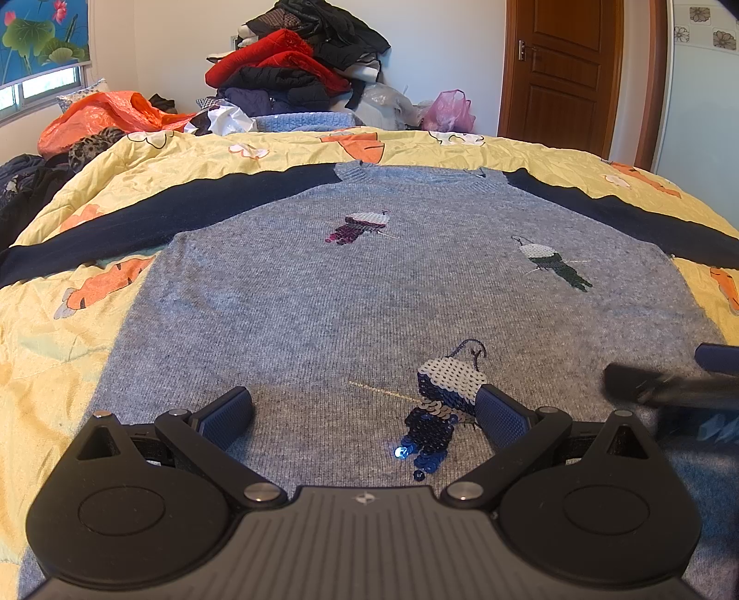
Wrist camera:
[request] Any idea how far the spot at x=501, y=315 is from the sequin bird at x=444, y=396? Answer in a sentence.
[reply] From the spot at x=501, y=315 to the sequin bird at x=444, y=396 it is 6.8 centimetres.
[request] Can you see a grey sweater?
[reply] yes
